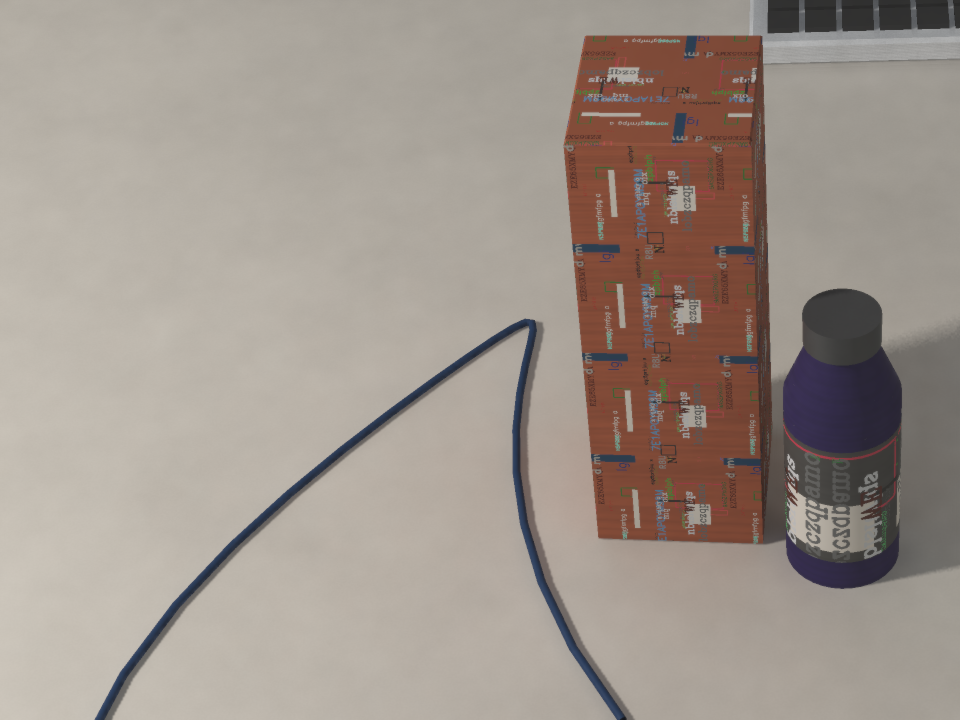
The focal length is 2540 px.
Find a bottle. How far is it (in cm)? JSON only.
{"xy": [842, 445], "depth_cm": 97.1}
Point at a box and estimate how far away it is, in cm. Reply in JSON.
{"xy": [673, 283], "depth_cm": 96.0}
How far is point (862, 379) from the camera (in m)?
0.96
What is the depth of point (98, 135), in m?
1.31
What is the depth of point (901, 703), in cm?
97.3
